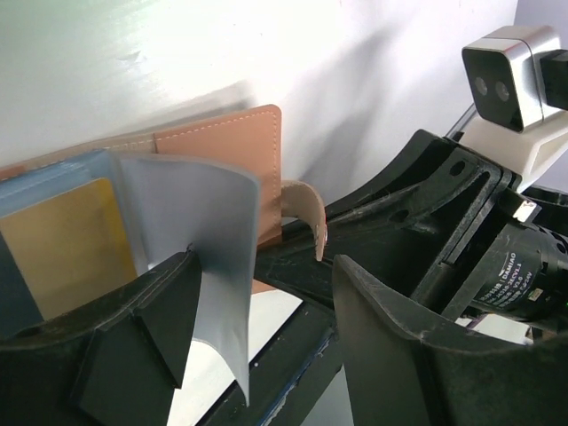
Input: If the aim is to nudge the gold card at <24, 268> so it ends up further from the grey card at <194, 194>, should the gripper contact the gold card at <24, 268> on its left or right side from the camera's perspective?
Output: Right
Input: Looking from the bottom of the picture upward, is the grey card at <194, 194> seen later than the gold card at <24, 268>?
Output: Yes
Input: If someone looked at this image through the back of the sheet, on which side of the gold card at <24, 268> would they see the grey card at <194, 194>, right or left?
Output: Left
